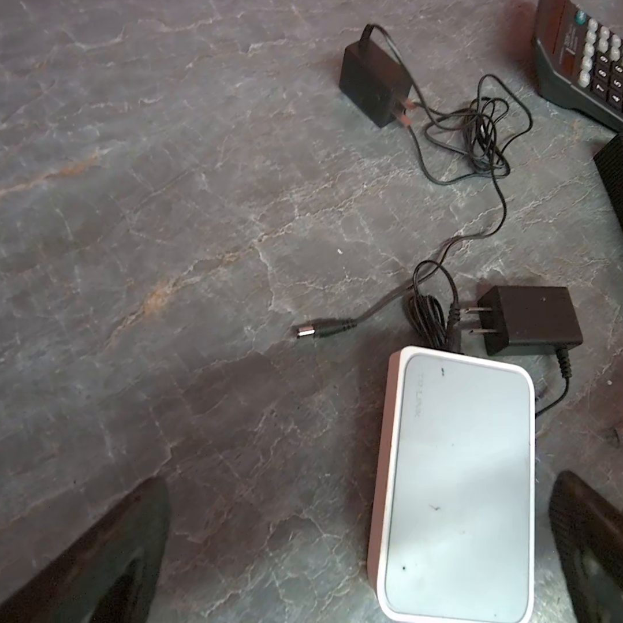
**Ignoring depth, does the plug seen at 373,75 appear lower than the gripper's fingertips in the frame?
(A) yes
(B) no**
B

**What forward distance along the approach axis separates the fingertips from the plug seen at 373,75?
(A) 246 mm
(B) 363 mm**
A

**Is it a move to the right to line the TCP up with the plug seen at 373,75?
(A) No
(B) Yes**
B

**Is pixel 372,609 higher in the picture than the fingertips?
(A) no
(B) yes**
A

